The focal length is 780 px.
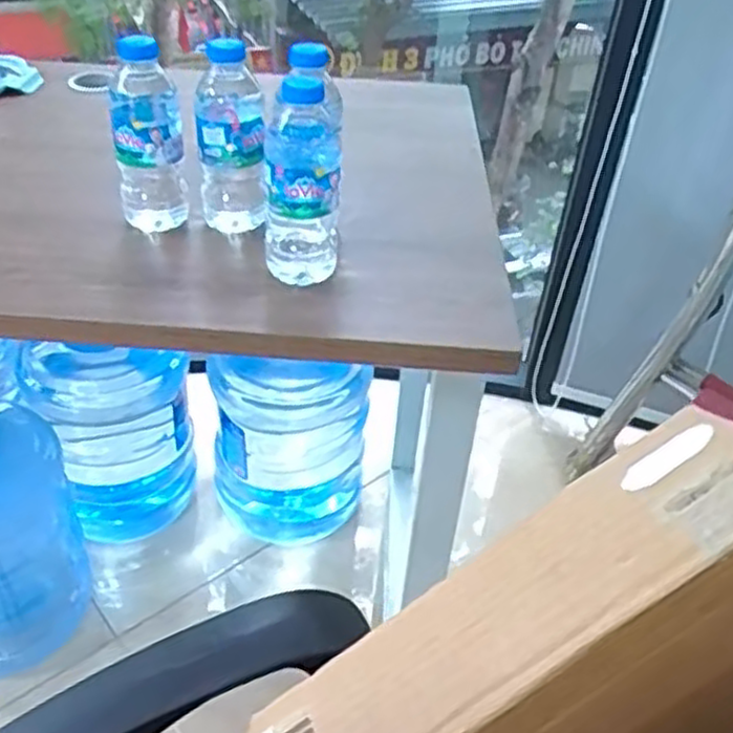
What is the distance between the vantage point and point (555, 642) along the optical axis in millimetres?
278

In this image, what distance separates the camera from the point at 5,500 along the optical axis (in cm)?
99.0

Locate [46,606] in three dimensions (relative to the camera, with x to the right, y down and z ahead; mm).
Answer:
(-458, 343, 1094)

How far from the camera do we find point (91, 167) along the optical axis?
79.8 cm

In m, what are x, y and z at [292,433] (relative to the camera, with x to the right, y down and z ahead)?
(-0.115, 0.102, 1.183)

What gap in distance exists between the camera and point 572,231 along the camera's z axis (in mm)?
1402

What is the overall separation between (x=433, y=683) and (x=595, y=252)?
4.017 ft

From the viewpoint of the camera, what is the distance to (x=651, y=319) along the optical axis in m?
1.51

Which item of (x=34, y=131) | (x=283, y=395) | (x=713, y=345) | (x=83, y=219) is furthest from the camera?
(x=713, y=345)

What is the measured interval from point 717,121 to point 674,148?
72 mm

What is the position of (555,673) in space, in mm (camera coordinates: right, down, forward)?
(65, 107, 277)

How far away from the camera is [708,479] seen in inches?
11.11

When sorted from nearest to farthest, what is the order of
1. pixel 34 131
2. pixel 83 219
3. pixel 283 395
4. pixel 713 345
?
1. pixel 83 219
2. pixel 34 131
3. pixel 283 395
4. pixel 713 345

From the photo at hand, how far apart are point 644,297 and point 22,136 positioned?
1.12 m

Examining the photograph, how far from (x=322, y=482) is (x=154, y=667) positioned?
0.79 m

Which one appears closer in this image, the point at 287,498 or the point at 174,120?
the point at 174,120

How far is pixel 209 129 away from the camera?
64.5 cm

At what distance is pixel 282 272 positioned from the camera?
66.3 centimetres

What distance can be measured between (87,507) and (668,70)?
1.12 metres

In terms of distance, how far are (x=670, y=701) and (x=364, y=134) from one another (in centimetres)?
71.4

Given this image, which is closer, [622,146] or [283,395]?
[283,395]

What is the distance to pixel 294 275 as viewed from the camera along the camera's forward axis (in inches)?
26.15

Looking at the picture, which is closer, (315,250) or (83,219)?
(315,250)
